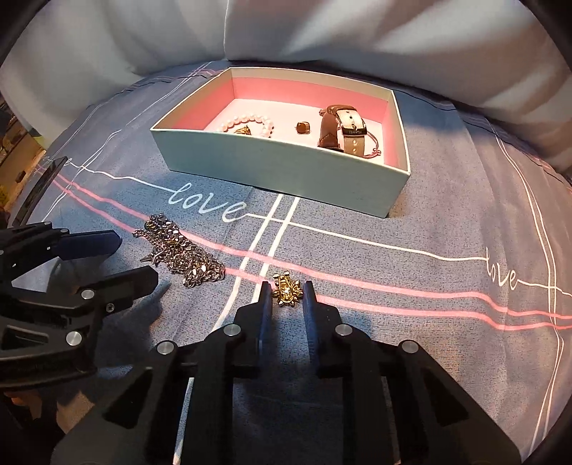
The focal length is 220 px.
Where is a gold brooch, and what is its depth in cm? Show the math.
Position in the image: (287, 289)
Endpoints: (287, 270), (287, 306)
Size in pixels = 306 − 270 = 36 px
Actual size ≈ 2.2 cm
Depth = focal length × actual size / size in pixels = 220 × 2.2 / 36 = 13.4 cm
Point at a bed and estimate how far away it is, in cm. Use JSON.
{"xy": [393, 222], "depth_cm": 15.0}
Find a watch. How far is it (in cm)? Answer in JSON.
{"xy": [341, 131], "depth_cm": 13.2}
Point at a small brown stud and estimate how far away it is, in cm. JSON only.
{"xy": [303, 127], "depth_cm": 20.6}
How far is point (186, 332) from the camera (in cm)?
11.0
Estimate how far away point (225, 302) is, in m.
0.12
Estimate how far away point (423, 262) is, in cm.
12.7
